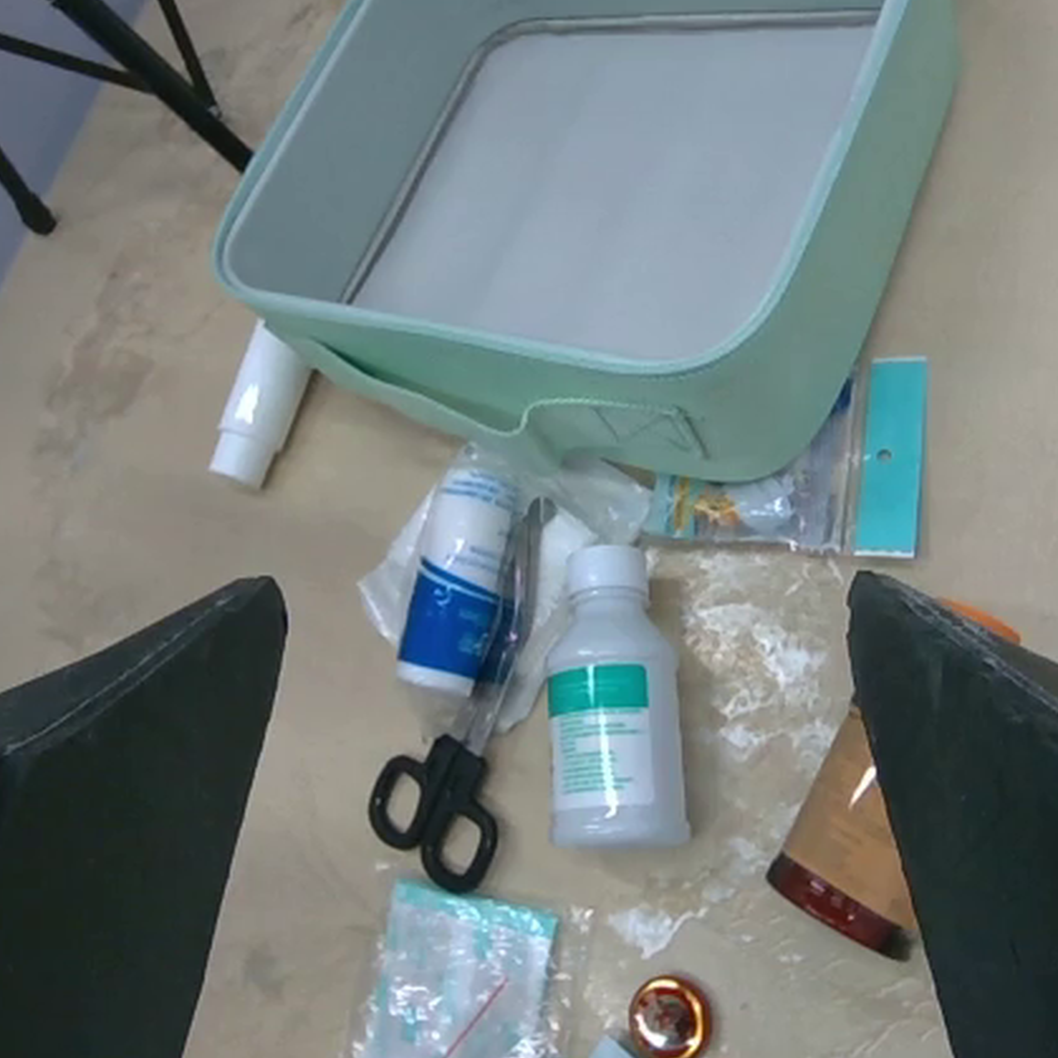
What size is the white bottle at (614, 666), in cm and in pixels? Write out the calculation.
True span ≈ 9.9 cm
Edges: (610, 546), (621, 843)
Apparent span = √((621 - 610)² + (843 - 546)²) = 297 px
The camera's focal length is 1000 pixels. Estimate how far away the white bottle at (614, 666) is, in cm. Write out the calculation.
Depth = focal length · true span / apparent span = 1000 · 9.9 / 297 = 33.3 cm
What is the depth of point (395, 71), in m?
0.459
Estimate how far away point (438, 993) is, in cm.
34.4
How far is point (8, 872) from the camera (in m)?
0.078
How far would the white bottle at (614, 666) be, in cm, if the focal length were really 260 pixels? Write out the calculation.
Depth = focal length · true span / apparent span = 260 · 9.9 / 297 = 8.7 cm
